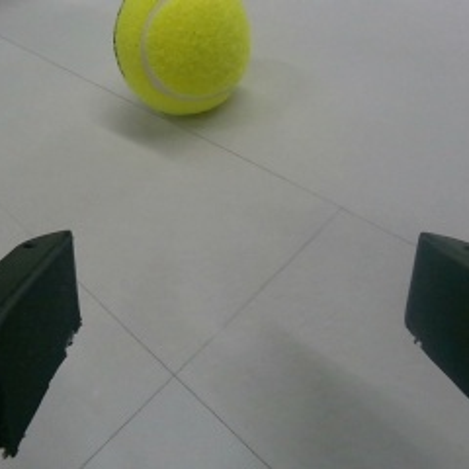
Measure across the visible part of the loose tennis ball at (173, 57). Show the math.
Real size: about 6.1 cm
Opposite edges: (116, 57), (249, 57)
Apparent size = 249 - 116 = 133 px
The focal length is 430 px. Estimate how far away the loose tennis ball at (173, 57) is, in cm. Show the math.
Distance from the camera = focal length * real size / apparent size = 430 * 6.1 / 133 = 19.7 cm
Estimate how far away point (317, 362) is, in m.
0.132
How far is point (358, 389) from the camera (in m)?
0.125
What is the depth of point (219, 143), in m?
0.207
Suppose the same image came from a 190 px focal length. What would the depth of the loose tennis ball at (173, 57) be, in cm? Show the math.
Distance from the camera = focal length * real size / apparent size = 190 * 6.1 / 133 = 8.7 cm
